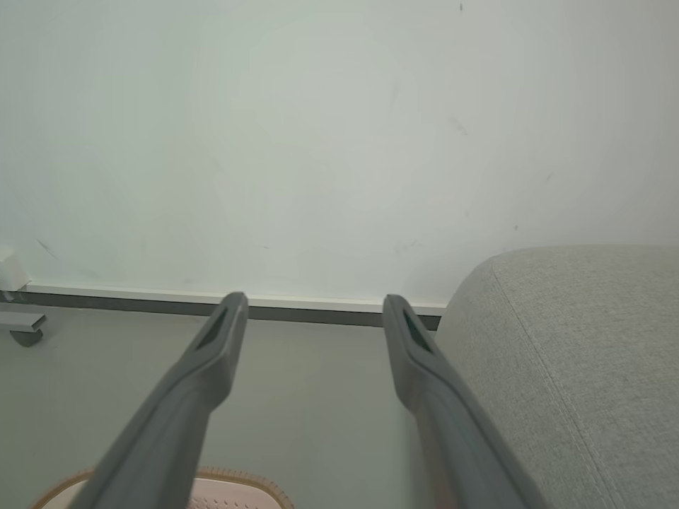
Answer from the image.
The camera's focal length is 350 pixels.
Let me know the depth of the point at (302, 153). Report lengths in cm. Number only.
62.6

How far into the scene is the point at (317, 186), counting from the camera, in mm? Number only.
652

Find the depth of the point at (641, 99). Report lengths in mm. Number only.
535

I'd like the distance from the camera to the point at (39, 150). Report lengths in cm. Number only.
66.8

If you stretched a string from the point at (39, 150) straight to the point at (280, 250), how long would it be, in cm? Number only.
52.5

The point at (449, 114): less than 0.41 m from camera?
nope

